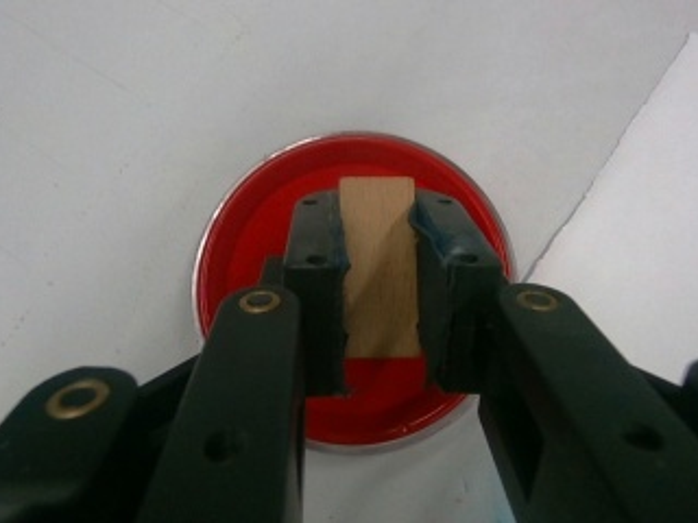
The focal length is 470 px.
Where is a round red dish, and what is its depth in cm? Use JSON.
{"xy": [389, 408], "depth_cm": 10.9}
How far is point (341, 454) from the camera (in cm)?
11.9
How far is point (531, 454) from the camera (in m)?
0.071
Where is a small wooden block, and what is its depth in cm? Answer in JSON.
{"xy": [376, 199], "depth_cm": 9.9}
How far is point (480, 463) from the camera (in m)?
0.117
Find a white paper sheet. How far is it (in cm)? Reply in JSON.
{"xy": [677, 256], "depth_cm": 12.4}
